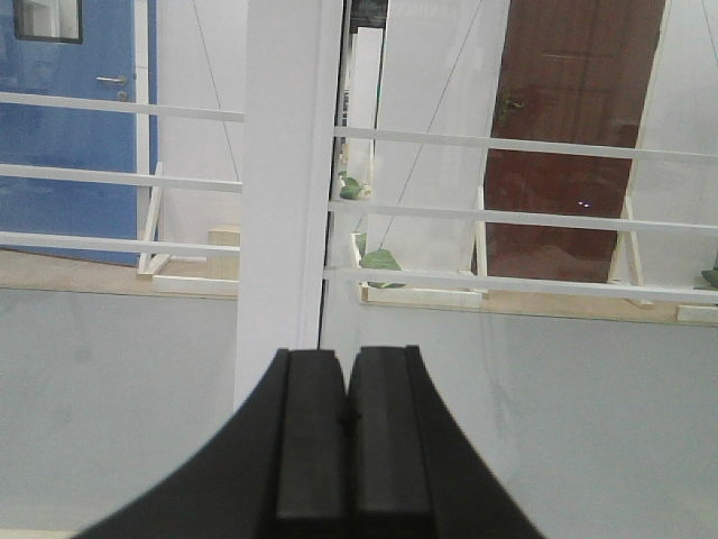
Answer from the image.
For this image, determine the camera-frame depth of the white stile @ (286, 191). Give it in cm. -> 47.4 cm
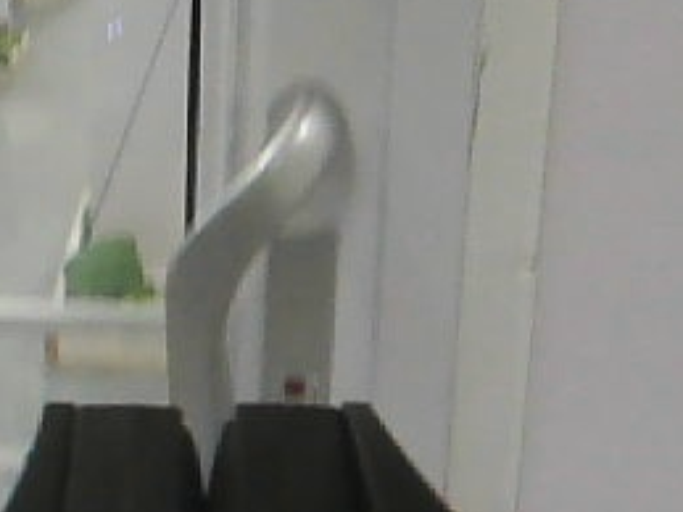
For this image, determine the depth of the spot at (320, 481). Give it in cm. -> 10.5 cm
